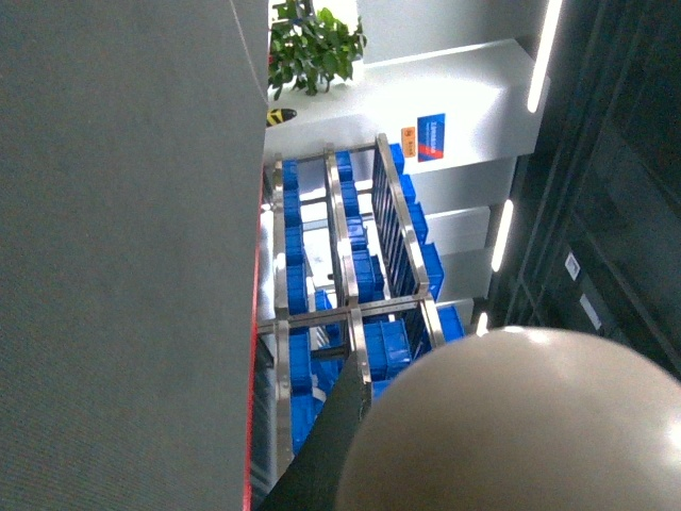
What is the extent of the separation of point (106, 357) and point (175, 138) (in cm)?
30.8

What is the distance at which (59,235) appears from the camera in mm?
287

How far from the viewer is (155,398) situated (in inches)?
14.67

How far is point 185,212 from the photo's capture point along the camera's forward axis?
1.700 ft

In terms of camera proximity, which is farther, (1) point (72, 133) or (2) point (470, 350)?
(1) point (72, 133)

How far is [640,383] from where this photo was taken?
71 mm

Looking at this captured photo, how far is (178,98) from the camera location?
0.555m

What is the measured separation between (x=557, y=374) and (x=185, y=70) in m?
0.663

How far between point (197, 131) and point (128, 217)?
274 millimetres

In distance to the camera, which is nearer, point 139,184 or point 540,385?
point 540,385

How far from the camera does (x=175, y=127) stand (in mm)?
529

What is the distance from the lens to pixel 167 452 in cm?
37.5

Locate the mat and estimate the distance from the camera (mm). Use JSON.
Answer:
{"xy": [118, 233], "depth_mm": 360}

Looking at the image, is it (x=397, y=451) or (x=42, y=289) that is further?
(x=42, y=289)

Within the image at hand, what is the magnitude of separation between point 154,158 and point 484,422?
47.5cm

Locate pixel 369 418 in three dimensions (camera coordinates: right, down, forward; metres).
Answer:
(0.004, 0.031, 0.085)

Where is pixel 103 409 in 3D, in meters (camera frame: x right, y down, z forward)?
(-0.176, 0.103, 0.300)

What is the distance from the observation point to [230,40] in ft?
2.984
